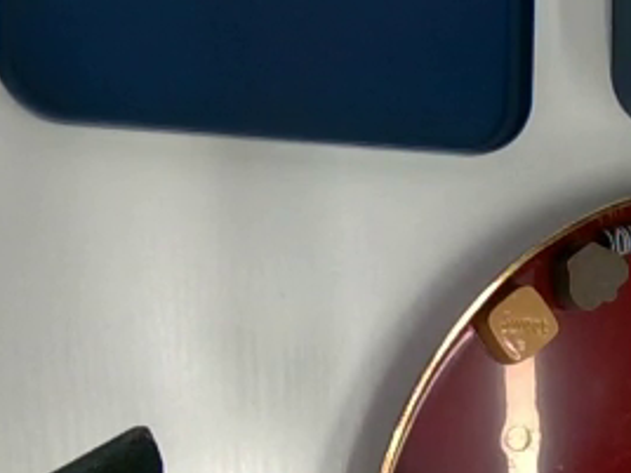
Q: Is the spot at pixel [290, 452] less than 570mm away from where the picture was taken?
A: Yep
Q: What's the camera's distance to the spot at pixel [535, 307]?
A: 340mm, roughly.
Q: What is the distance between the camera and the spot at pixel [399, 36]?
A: 353mm from the camera.
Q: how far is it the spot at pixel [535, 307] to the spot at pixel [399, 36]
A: Roughly 113mm.
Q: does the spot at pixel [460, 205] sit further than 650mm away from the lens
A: Nope
